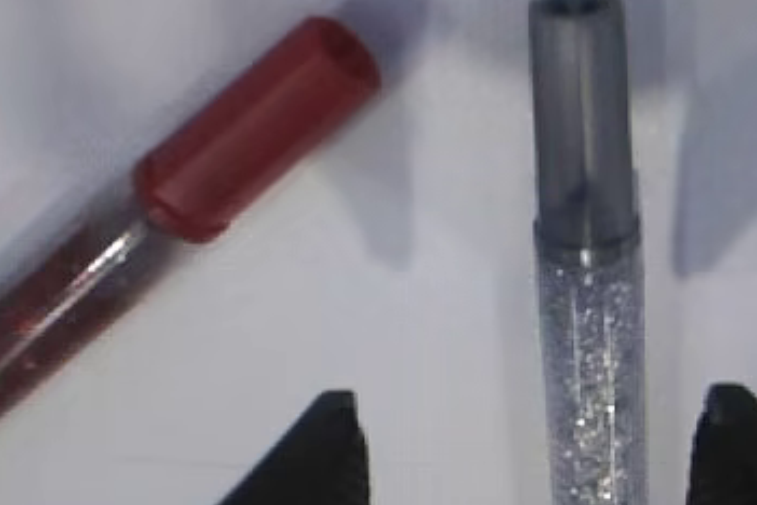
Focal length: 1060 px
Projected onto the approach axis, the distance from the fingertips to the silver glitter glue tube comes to two centimetres.
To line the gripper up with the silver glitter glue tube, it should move one centimetre right and two centimetres down.
